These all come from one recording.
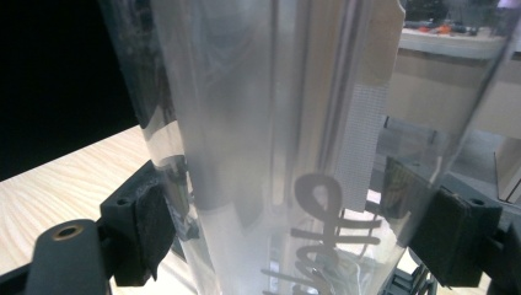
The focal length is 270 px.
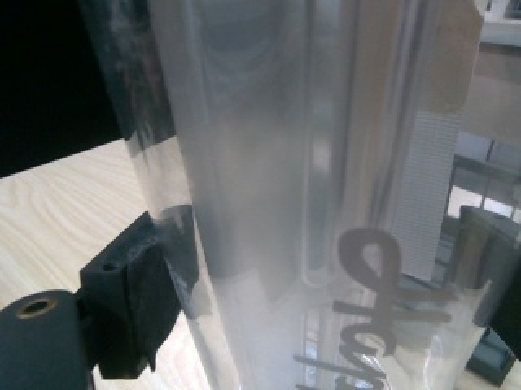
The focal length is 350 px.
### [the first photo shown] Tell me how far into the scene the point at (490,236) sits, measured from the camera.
6.5 cm

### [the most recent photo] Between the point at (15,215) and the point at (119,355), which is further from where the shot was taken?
the point at (15,215)

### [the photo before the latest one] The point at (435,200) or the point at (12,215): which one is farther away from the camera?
the point at (12,215)

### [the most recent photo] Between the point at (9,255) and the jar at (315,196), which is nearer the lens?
the jar at (315,196)

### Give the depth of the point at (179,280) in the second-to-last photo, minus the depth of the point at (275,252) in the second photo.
21.0 cm

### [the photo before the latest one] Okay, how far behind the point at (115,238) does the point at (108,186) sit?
32.9 cm

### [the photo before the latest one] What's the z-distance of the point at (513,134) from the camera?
117.5 cm

